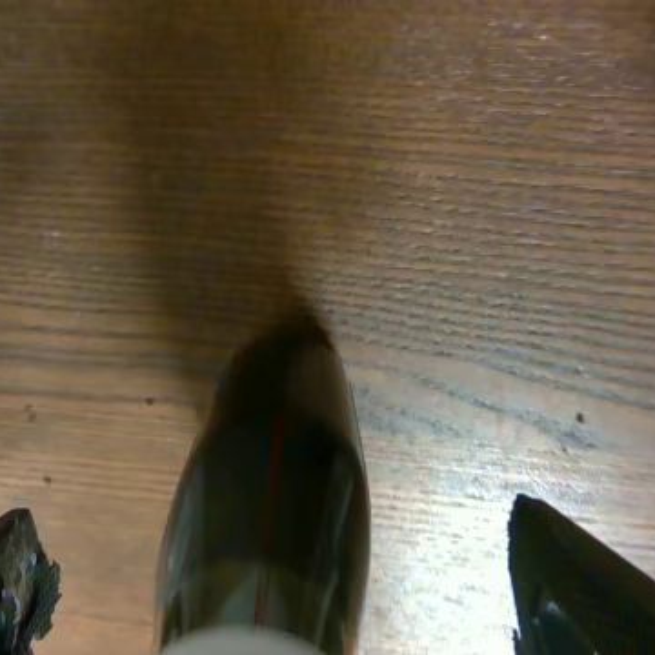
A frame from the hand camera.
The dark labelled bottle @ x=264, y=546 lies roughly 1.8 cm from the fingertips.
